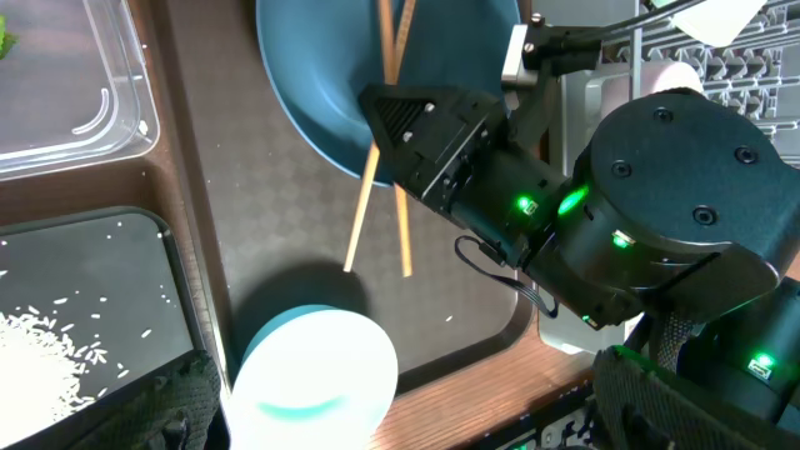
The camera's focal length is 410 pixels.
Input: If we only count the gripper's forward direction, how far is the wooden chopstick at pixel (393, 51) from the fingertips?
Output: Approx. 10.0 in.
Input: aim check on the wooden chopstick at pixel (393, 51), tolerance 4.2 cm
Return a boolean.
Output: False
